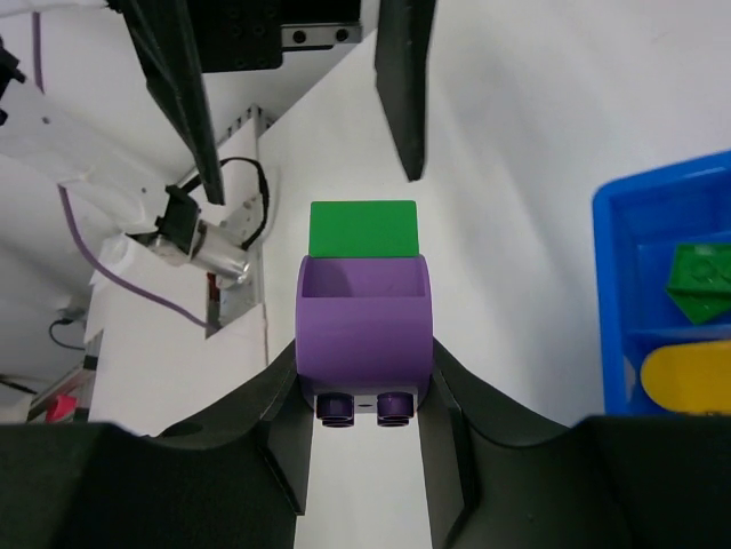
line length the square green brick at x=363, y=229 to the smooth purple brick at x=364, y=326:
0.037m
real length of the square green brick at x=363, y=229:
0.031m
the smooth purple brick at x=364, y=326 range from camera:
0.105m
